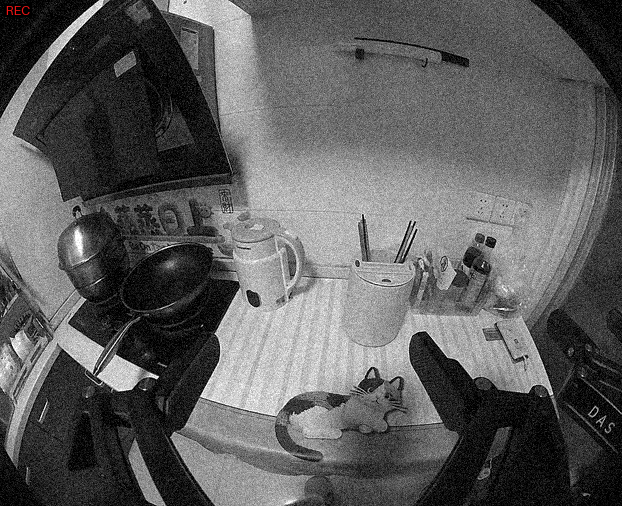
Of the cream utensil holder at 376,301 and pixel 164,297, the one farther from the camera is pixel 164,297.
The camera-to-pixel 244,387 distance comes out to 47 cm.
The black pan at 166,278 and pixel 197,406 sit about 44 cm from each other.
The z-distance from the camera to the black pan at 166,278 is 68 cm.
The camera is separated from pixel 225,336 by 59 cm.
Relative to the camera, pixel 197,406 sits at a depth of 42 cm.
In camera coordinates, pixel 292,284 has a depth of 65 cm.
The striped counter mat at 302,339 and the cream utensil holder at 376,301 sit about 22 cm from each other.
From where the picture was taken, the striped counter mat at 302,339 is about 58 cm away.
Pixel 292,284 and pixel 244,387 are 30 cm apart.
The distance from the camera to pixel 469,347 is 52 cm.
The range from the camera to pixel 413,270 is 47 cm.
